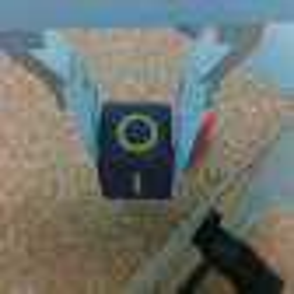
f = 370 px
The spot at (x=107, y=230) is 0.0 cm above the table.
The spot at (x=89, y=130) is 9.4 cm above the table.
